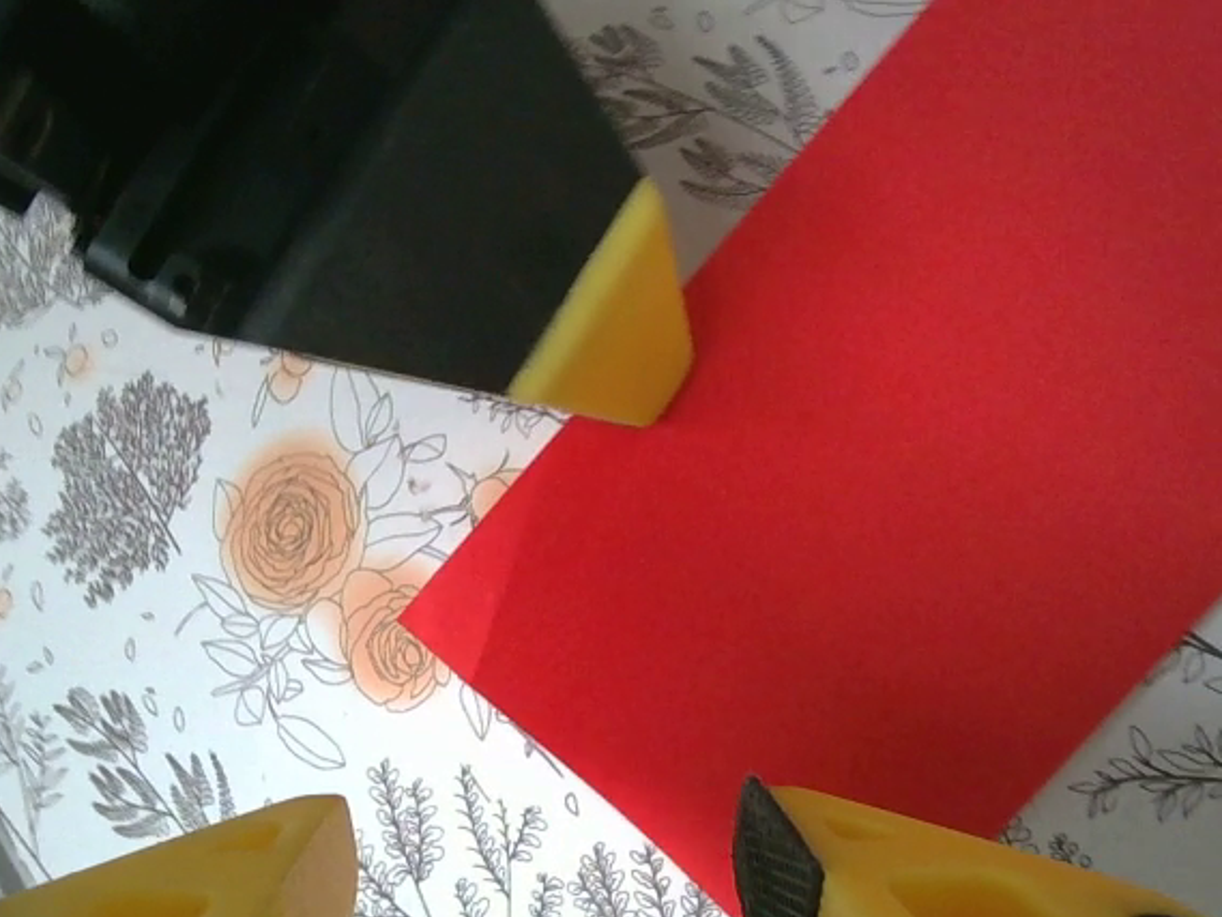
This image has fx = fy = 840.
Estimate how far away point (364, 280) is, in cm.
10.6
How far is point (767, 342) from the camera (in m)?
0.154
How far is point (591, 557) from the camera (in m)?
0.163
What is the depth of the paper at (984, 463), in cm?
14.0
